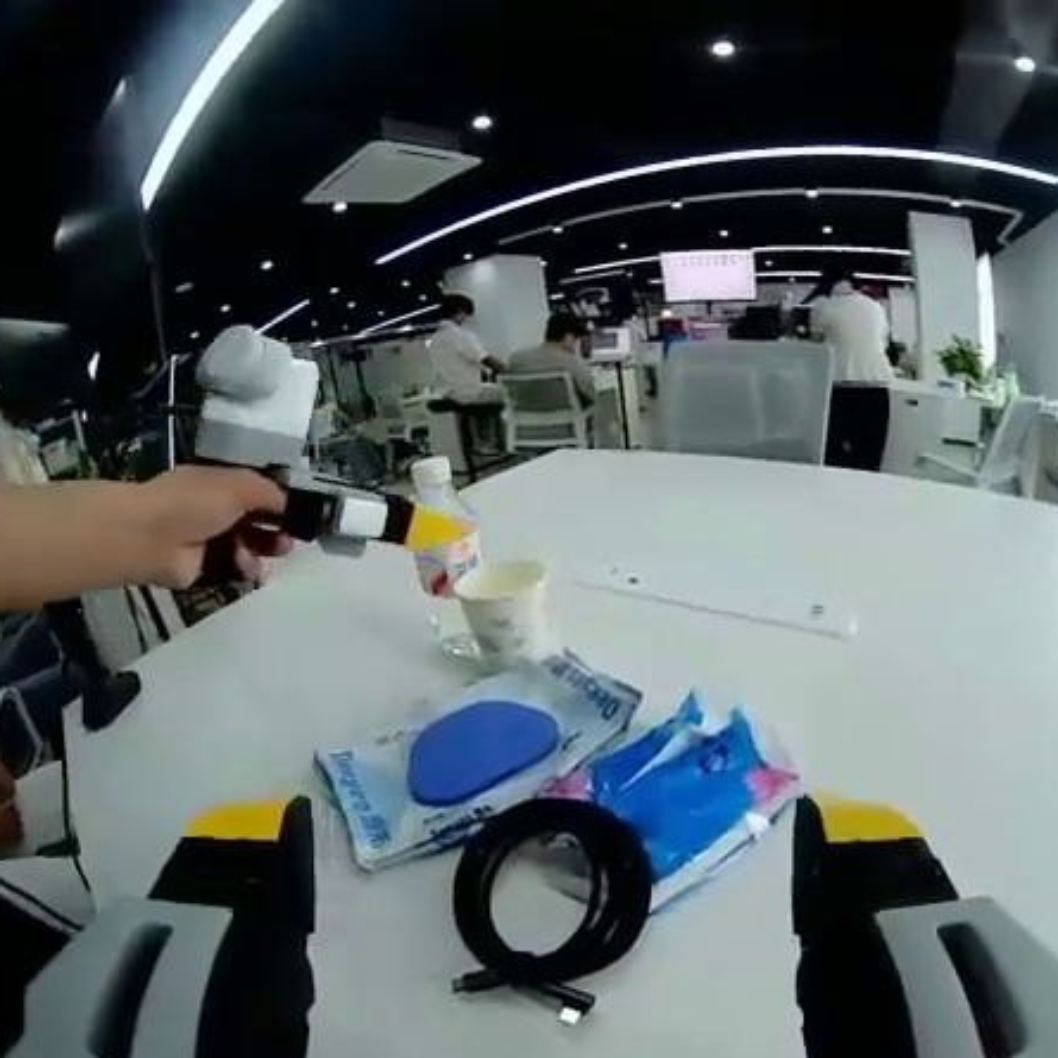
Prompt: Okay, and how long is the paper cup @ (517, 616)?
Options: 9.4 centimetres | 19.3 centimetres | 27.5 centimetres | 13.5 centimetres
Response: 9.4 centimetres

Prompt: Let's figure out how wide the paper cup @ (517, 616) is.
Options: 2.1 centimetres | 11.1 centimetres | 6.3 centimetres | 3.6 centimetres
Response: 6.3 centimetres

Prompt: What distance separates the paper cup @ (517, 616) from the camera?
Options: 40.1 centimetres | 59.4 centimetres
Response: 40.1 centimetres

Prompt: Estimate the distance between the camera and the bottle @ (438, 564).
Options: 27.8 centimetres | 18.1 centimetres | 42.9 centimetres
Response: 42.9 centimetres

